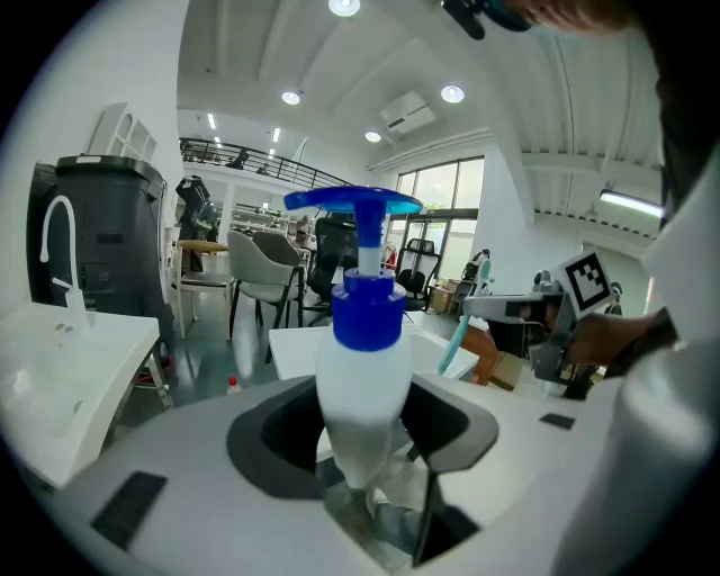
From the camera, how far is the white pump bottle (feet)? Number only.
=> 0.2
Distance from camera: which is greater, the point at <431, 250> or the point at <333, 254>?
=> point at <431, 250>
So how far away from us is the point at <320, 248> in this picture (feet)? Number only.
=> 4.6
